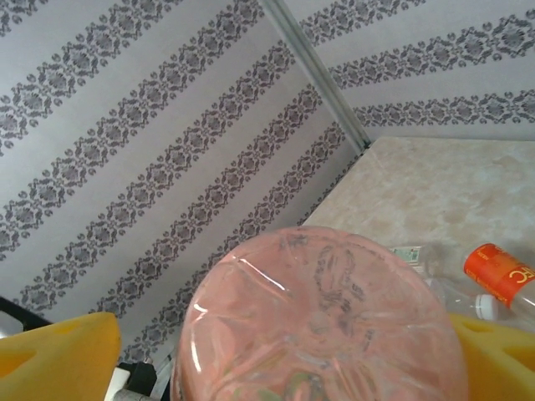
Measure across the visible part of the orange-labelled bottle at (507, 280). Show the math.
Physical span ≈ 5.4 cm
Edge pixels: (495, 296), (522, 263)
Apparent span = sqrt((522 - 495)^2 + (296 - 263)^2) = 43 px
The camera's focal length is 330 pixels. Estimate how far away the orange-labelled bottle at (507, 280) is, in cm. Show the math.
Distance from the camera = focal length * physical span / apparent span = 330 * 5.4 / 43 = 41.4 cm
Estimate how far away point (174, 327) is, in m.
0.836
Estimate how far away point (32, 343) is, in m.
0.072
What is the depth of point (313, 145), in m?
0.930
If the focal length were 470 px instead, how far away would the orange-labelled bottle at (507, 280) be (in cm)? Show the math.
Distance from the camera = focal length * physical span / apparent span = 470 * 5.4 / 43 = 59.0 cm
